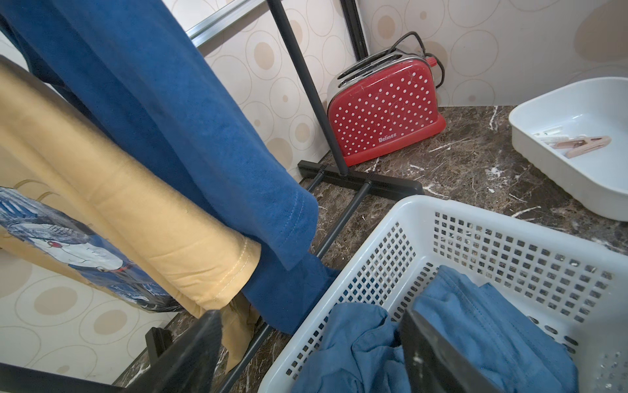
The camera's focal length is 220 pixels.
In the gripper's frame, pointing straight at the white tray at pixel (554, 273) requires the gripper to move down.
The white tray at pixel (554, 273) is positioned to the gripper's right.
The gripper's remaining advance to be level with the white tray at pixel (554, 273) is 4.5 in.
